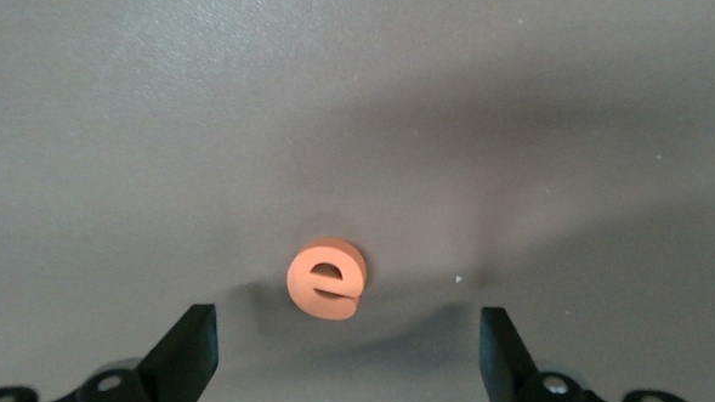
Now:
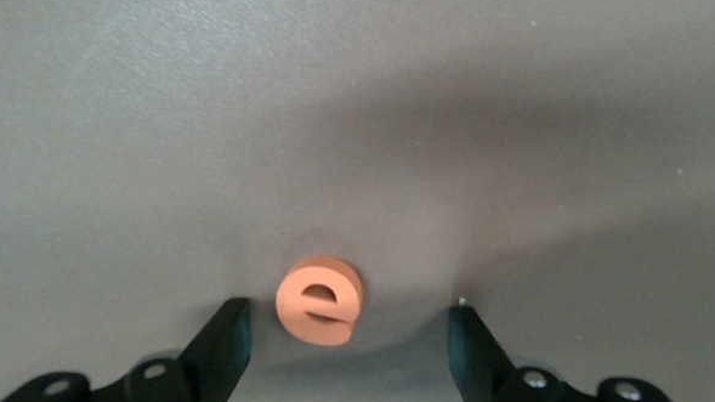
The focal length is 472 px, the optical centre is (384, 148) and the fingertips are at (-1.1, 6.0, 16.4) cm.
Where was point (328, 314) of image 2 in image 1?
[335, 290]
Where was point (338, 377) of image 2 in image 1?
[345, 348]
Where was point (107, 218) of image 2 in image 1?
[133, 204]
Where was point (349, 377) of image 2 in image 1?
[354, 349]
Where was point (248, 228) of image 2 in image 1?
[260, 213]
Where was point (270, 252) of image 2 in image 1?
[280, 234]
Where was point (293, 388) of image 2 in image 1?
[302, 359]
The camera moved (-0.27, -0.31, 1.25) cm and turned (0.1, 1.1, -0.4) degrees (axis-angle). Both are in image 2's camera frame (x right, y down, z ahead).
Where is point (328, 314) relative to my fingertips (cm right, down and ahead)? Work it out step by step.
In image 1: (335, 290)
Lens distortion: small
Without the rotation = (335, 290) rotated by (-0.1, -1.1, 0.4) degrees = (325, 291)
Disparity in y = 291 - 314 = -23 px
Pixels from centre = 291 - 148 = 143 px
Depth = (focal length * move down - pixels from centre * move ahead) / disparity = (472 * (-0.31) - 143 * 1.25) / (-23) = (-146.32 - 178.75) / (-23) = -325.07 / (-23) = 14.1 cm
Right of the camera = (x - centre x) * depth / focal length = (328 - 384) * 14.1 / 472 = -1.7 cm
Down from the camera = (y - centre y) * depth / focal length = (314 - 148) * 14.1 / 472 = 5.0 cm
Offset = (right, down, depth) - fingertips = (-1.7, 5.0, 14.1) - (-1.1, 6.0, 16.4) = (-0.6, -1.0, -2.3) cm
Is that point where the fingertips would close? maybe
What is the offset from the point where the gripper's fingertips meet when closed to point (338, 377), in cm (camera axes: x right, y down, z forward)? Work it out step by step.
In image 1: (345, 348)
Lens distortion: small
Without the rotation = (345, 348) rotated by (-0.1, -1.1, 0.4) degrees = (334, 349)
Disparity in y = 349 - 377 = -28 px
Pixels from centre = 349 - 148 = 201 px
Depth = (focal length * move down - pixels from centre * move ahead) / disparity = (472 * (-0.31) - 201 * 1.25) / (-28) = (-146.32 - 251.25) / (-28) = -397.57 / (-28) = 14.2 cm
Right of the camera = (x - centre x) * depth / focal length = (338 - 384) * 14.2 / 472 = -1.4 cm
Down from the camera = (y - centre y) * depth / focal length = (377 - 148) * 14.2 / 472 = 6.9 cm
Offset = (right, down, depth) - fingertips = (-1.4, 6.9, 14.2) - (-1.1, 6.0, 16.4) = (-0.3, 0.9, -2.2) cm
Is that point where the fingertips would close? yes
